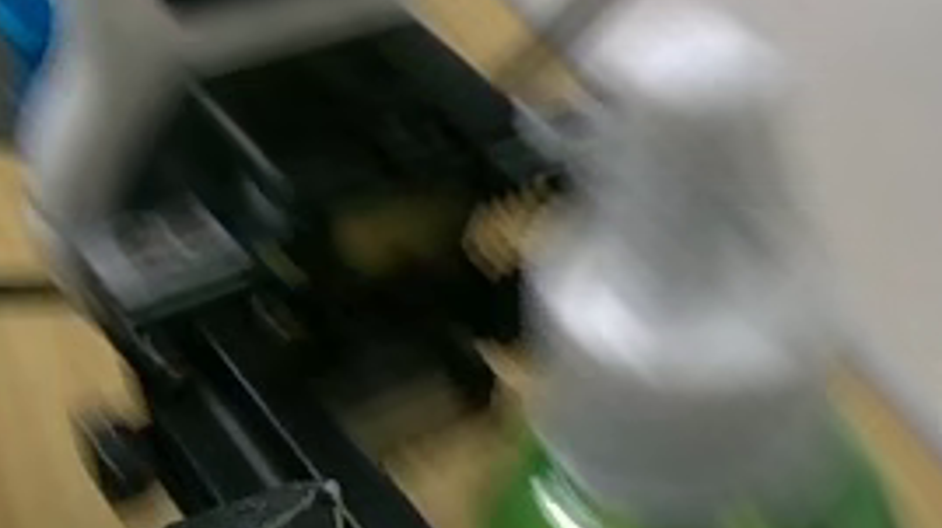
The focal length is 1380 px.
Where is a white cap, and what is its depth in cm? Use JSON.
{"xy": [684, 326], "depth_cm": 12.2}
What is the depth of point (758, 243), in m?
0.118
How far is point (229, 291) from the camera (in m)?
0.180
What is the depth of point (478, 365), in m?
0.209
